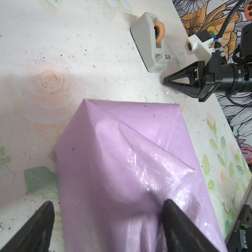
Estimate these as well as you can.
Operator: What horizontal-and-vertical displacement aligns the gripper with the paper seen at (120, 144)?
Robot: right by 9 mm, up by 30 mm
